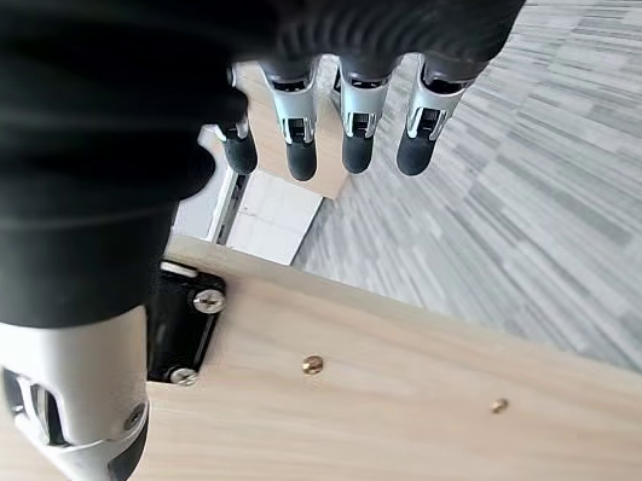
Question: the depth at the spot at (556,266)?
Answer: 92.0 cm

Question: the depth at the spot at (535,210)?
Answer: 102.0 cm

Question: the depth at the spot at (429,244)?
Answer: 134.5 cm

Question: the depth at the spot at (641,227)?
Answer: 79.9 cm

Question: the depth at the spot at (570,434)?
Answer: 21.9 cm

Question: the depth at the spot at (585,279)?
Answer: 85.5 cm

